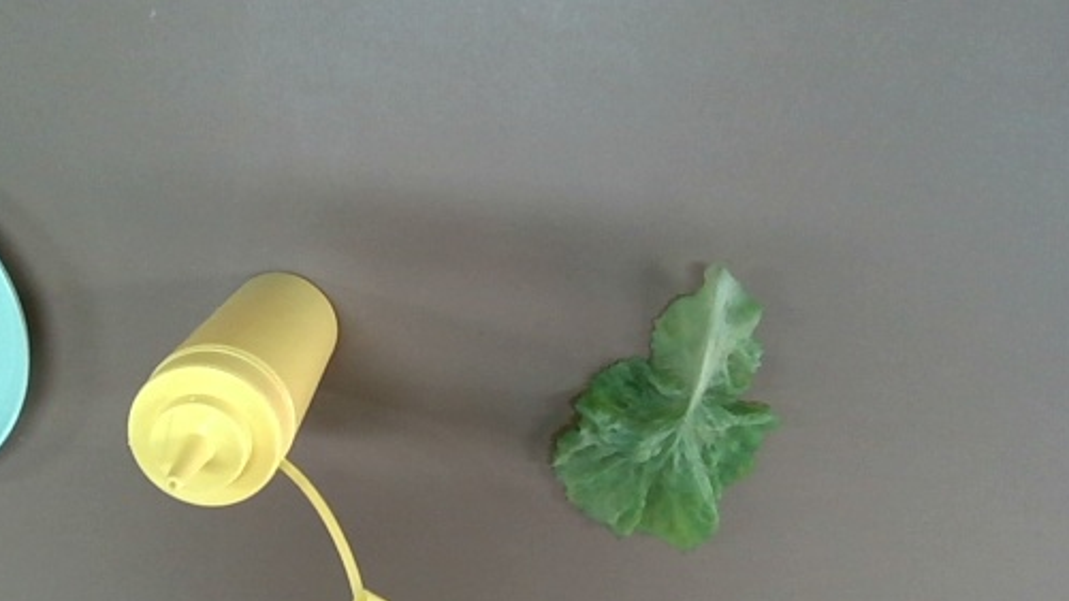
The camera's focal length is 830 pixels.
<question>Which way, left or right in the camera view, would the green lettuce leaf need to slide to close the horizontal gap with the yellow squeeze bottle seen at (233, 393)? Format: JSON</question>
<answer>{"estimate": "left"}</answer>
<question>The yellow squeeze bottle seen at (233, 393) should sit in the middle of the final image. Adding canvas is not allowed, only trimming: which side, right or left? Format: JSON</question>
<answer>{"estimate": "right"}</answer>
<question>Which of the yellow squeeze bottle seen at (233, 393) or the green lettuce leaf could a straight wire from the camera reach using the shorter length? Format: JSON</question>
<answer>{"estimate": "the yellow squeeze bottle"}</answer>
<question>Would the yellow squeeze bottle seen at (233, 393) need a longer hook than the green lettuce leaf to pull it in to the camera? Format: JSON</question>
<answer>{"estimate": "no"}</answer>
